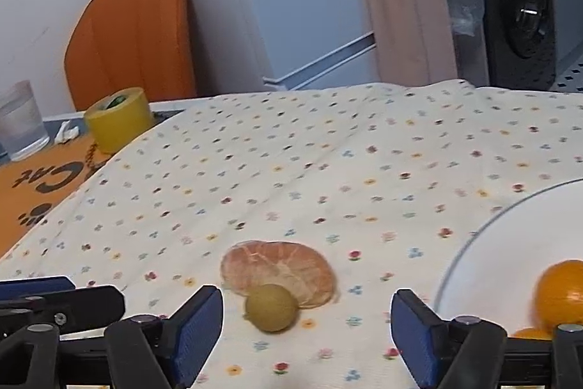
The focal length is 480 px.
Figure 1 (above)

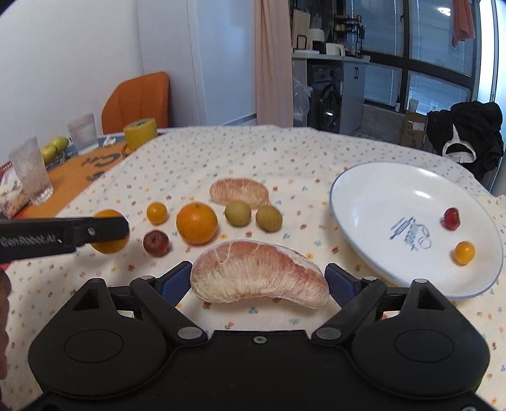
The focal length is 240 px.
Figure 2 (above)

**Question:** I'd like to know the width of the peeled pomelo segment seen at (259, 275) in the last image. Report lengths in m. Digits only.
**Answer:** 0.032

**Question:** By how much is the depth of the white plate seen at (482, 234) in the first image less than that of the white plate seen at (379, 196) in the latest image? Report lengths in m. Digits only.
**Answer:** 0.038

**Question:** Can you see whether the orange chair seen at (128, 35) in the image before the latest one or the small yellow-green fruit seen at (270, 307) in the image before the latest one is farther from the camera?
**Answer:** orange chair

